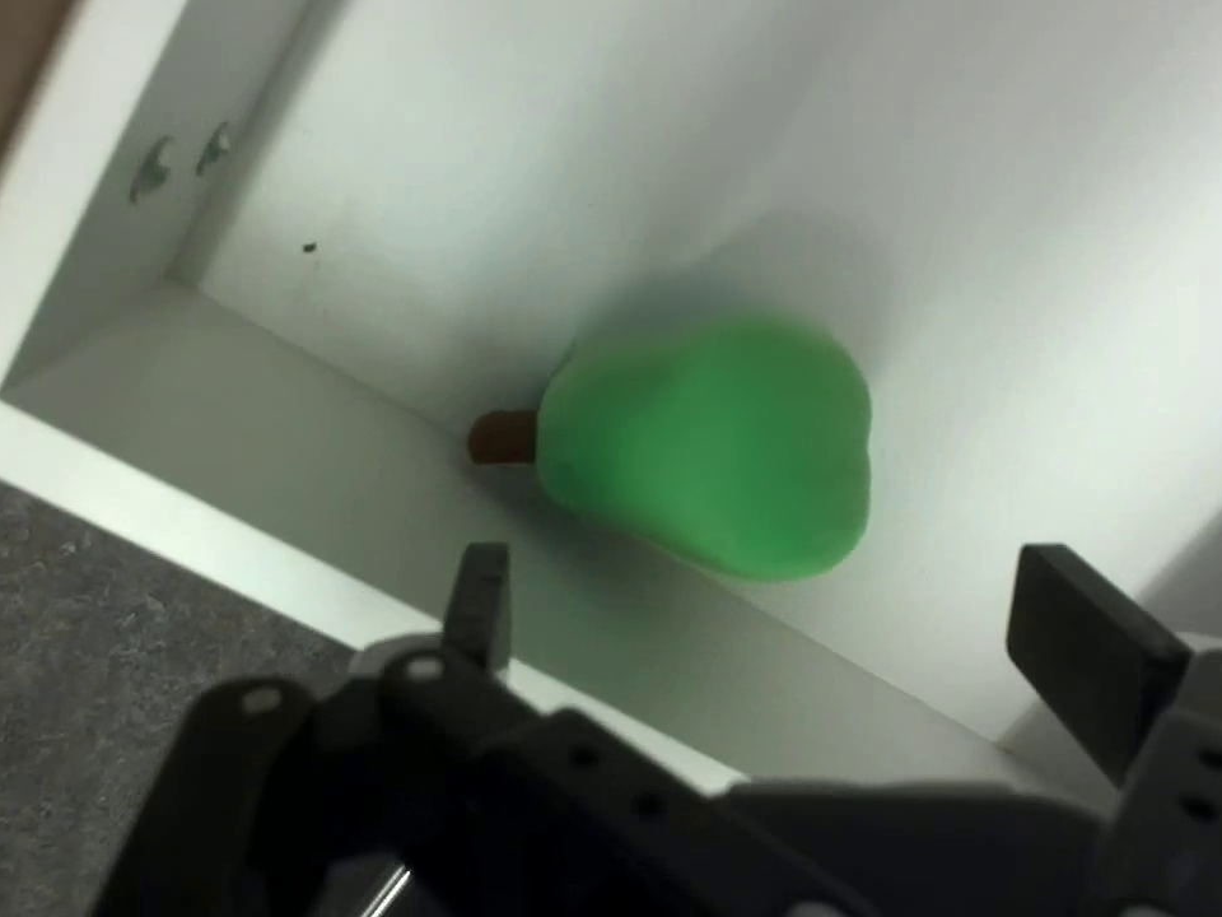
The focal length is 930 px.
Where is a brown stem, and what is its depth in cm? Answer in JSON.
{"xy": [503, 437], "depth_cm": 23.9}
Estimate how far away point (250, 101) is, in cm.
21.3
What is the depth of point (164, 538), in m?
0.16
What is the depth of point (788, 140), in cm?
23.8
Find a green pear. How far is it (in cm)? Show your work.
Location: (708, 447)
Edge pixels: (536, 446), (868, 446)
Apparent span = 868 - 536 = 332 px
True span ≈ 7.8 cm
Depth = focal length × true span / apparent span = 930 × 7.8 / 332 = 21.8 cm
